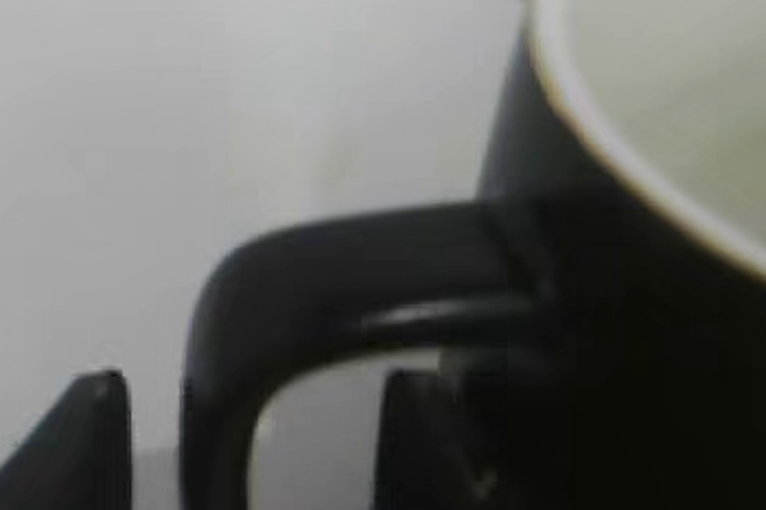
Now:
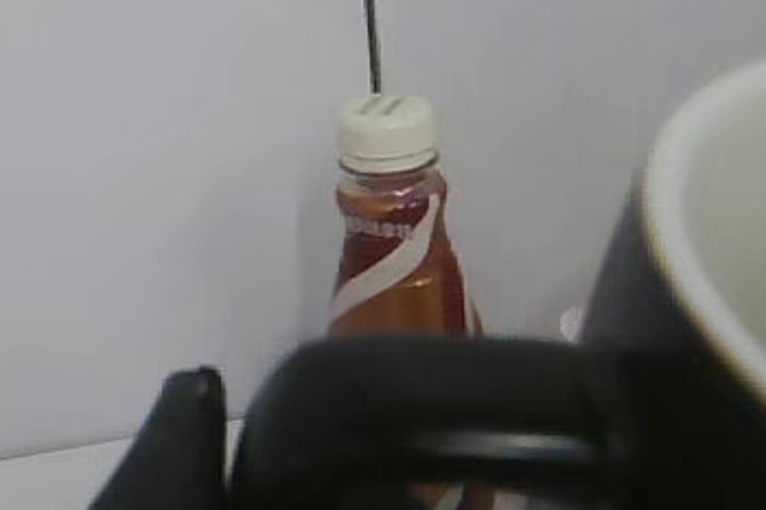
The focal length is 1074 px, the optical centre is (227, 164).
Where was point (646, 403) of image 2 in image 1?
on the gripper
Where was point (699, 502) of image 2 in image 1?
on the gripper
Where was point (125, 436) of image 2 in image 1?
out of view
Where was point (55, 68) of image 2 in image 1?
out of view
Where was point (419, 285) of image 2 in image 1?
out of view
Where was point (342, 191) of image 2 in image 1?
out of view
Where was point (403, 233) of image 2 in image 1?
out of view
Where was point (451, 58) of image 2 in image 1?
out of view
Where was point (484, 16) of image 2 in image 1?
out of view
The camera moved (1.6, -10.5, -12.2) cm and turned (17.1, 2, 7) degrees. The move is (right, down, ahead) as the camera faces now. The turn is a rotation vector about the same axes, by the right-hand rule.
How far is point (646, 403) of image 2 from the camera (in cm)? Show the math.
Same point in image 1: it moves with the camera, so can't triangulate
Estimated depth ~ 8.5 cm
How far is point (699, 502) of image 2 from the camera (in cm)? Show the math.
Same point in image 1: it moves with the camera, so can't triangulate
Estimated depth ~ 8.1 cm
